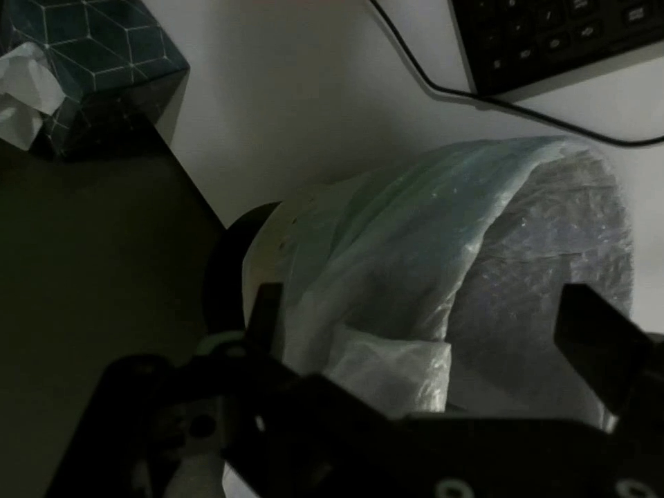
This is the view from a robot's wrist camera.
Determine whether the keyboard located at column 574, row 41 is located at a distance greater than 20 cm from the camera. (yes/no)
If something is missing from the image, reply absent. Yes
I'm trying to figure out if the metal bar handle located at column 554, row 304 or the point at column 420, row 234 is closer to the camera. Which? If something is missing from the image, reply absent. absent
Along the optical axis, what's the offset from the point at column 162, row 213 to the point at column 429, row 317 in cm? -38.8 cm
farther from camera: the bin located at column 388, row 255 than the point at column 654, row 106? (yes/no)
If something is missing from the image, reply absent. No
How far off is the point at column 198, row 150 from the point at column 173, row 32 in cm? 13.2 cm
